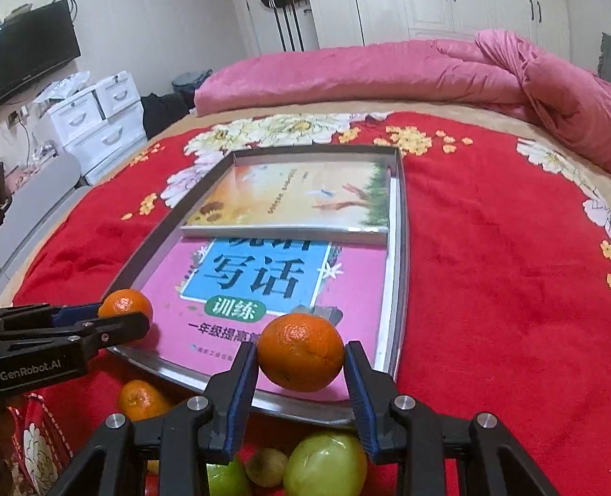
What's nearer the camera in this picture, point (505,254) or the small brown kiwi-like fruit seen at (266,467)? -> small brown kiwi-like fruit seen at (266,467)
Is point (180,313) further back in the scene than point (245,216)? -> no
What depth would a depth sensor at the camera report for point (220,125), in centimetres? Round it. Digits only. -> 53
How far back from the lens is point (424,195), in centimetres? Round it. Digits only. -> 27
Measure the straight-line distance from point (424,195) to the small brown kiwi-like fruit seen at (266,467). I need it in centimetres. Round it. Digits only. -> 27
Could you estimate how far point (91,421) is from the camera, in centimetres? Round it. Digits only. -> 14
